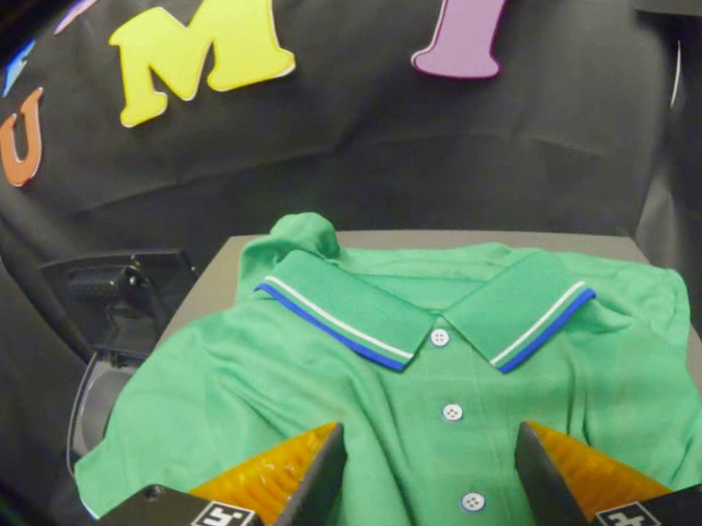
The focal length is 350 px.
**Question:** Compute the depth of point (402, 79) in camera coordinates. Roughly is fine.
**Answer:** Roughly 0.46 m.

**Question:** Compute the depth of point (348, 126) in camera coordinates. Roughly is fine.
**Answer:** Roughly 0.53 m.

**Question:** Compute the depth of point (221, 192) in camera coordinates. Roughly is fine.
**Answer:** Roughly 0.64 m.

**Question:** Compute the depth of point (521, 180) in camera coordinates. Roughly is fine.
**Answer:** Roughly 0.54 m.

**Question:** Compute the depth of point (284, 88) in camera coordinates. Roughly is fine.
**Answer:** Roughly 0.48 m.

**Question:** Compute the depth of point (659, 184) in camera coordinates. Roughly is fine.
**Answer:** Roughly 0.41 m.

